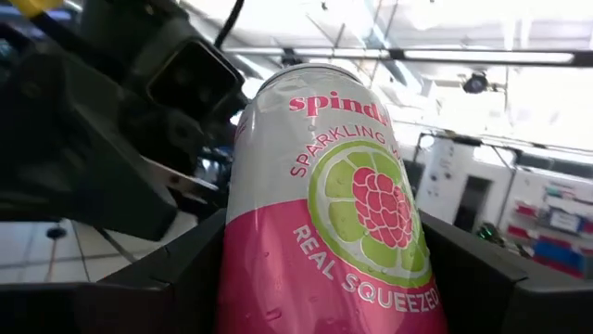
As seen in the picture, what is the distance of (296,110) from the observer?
96 millimetres

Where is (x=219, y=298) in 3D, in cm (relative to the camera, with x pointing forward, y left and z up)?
(7.7, 1.9, -3.3)

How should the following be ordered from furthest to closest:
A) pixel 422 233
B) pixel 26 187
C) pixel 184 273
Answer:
pixel 26 187, pixel 422 233, pixel 184 273

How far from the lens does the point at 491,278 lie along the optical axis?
6.4cm

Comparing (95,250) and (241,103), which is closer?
(241,103)

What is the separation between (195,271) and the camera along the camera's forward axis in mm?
70

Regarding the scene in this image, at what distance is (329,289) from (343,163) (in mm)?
34

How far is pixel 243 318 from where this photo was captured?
6.8cm

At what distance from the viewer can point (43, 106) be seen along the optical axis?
112 millimetres

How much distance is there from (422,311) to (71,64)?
0.478 ft

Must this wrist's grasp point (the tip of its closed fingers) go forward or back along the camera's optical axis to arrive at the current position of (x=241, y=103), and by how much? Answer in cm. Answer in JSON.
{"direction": "forward", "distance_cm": 10.5}

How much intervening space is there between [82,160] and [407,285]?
0.389ft

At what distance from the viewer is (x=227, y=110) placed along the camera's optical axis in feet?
0.689

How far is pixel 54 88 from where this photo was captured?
0.113m

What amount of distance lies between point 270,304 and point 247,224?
2.1 cm

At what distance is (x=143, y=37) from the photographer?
192mm

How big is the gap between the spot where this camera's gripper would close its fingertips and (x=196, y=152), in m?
0.113

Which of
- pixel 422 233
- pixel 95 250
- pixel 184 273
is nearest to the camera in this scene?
pixel 184 273

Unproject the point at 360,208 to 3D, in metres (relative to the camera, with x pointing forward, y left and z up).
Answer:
(0.078, -0.017, -0.011)

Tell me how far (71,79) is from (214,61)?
0.295ft

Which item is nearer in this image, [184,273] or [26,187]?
[184,273]

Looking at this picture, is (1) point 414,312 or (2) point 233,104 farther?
(2) point 233,104

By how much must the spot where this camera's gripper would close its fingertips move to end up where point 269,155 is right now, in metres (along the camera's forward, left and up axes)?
(-0.020, 0.018, 0.022)

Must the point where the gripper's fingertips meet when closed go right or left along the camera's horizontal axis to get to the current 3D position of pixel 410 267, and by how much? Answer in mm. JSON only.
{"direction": "right", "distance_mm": 19}

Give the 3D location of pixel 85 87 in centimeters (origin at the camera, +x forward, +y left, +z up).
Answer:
(11.8, 8.3, 3.2)

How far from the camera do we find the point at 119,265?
8.256 ft
